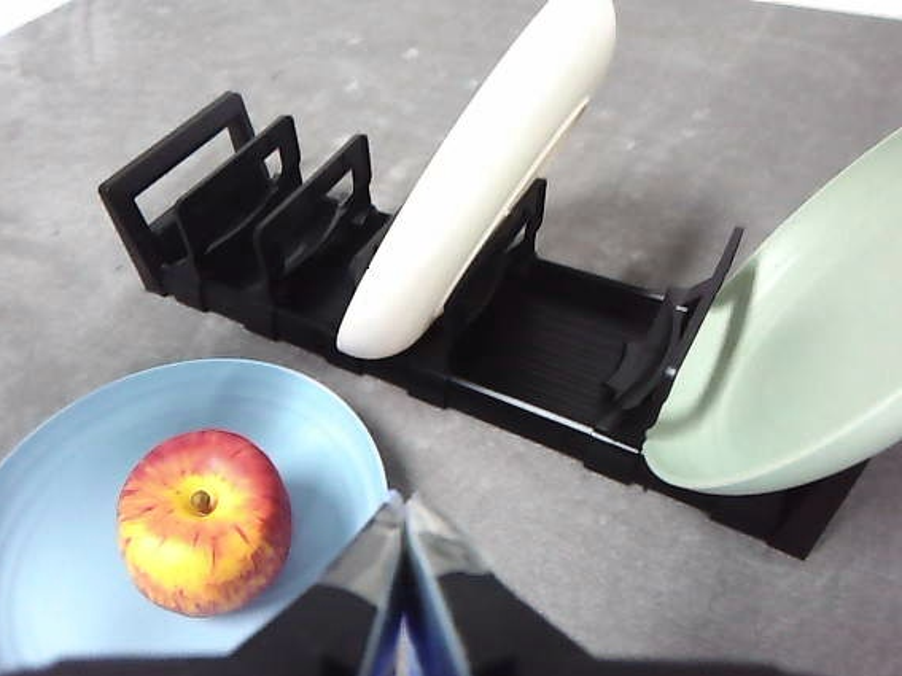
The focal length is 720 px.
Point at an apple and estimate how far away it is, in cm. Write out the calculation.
Location: (204, 505)
Endpoints: (204, 430), (204, 614)
Size in pixels = 614 − 430 = 184 px
Actual size ≈ 7.3 cm
Depth = focal length × actual size / size in pixels = 720 × 7.3 / 184 = 28.6 cm
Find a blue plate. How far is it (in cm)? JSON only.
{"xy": [34, 592], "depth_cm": 33.0}
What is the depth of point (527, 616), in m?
0.089
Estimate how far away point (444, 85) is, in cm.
60.6
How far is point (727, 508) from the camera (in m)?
0.317
